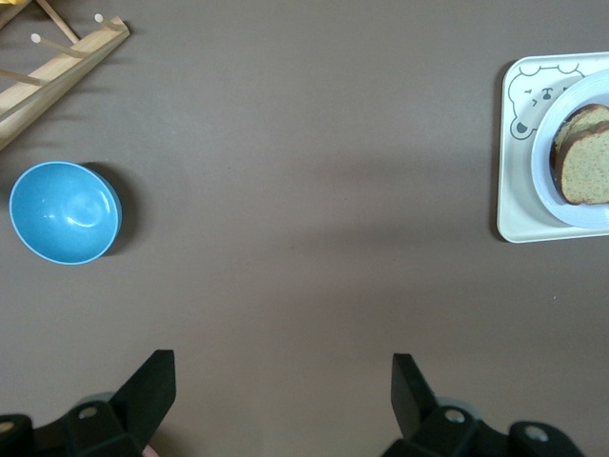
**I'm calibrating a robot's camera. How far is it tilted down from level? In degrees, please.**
around 78°

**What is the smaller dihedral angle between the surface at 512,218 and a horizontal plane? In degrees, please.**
around 2°

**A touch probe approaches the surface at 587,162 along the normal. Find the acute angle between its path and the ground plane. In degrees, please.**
around 74°

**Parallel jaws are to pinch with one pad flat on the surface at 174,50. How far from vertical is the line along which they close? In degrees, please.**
around 0°

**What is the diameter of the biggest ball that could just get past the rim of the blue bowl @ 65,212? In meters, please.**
around 0.125 m

